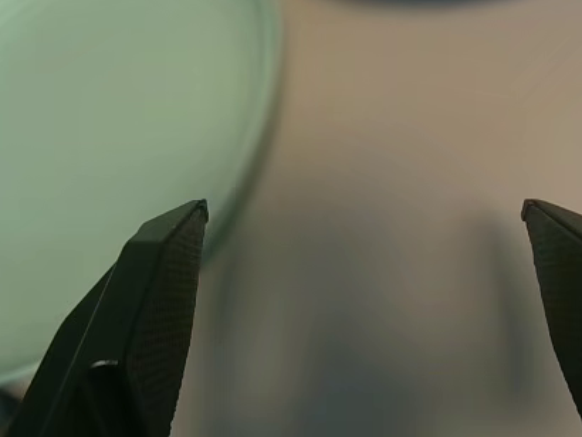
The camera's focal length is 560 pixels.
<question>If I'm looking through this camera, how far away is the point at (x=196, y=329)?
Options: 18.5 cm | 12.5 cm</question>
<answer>18.5 cm</answer>
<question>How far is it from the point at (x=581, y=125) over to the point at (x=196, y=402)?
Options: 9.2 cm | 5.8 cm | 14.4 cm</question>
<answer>14.4 cm</answer>
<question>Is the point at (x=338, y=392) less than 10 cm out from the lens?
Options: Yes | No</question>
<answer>No</answer>
